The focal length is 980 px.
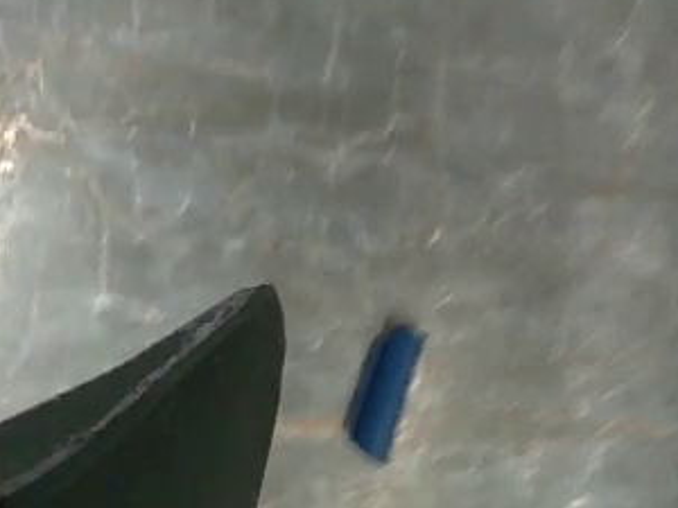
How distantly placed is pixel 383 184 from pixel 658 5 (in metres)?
0.12

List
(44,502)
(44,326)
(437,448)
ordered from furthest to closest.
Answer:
(437,448) > (44,326) > (44,502)

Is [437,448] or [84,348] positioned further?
[437,448]

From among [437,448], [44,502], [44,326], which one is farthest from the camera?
[437,448]

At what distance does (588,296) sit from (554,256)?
1.9 cm

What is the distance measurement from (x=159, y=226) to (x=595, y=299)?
143 mm

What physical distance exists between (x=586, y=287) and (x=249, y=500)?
0.21 m

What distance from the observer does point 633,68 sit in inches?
12.67

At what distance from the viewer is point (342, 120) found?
1.004 feet

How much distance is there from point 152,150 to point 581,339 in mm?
152

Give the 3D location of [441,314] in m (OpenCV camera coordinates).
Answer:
(0.034, 0.020, 0.319)

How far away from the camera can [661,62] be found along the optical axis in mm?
323

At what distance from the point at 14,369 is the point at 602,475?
0.19 m

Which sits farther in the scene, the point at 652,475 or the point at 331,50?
the point at 652,475

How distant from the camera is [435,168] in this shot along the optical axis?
31.3cm

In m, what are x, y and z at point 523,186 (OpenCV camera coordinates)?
(0.061, -0.022, 0.319)

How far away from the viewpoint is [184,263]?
0.30m

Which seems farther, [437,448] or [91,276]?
[437,448]

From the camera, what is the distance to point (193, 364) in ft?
0.38

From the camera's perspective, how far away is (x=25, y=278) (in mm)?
295

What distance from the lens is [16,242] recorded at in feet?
0.96

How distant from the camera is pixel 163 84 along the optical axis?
29.5 cm

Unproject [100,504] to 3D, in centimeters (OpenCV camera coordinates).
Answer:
(-2.0, 2.2, 9.5)
